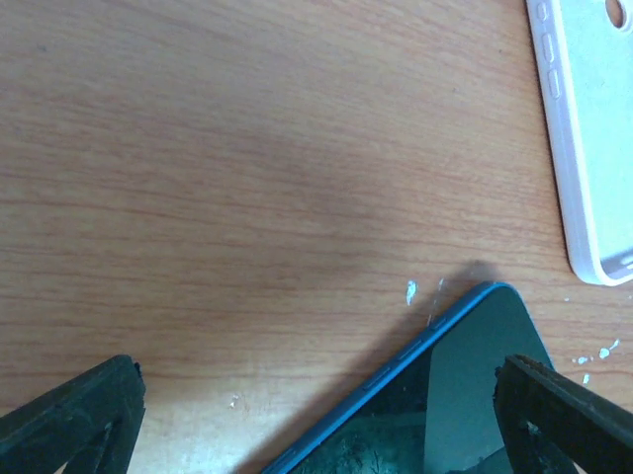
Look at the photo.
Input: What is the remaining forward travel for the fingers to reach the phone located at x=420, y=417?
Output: 18 mm or so.
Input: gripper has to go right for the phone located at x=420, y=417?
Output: Yes.
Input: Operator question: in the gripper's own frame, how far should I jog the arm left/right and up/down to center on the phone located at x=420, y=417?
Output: It's 33 mm to the right and 34 mm down in the gripper's frame.
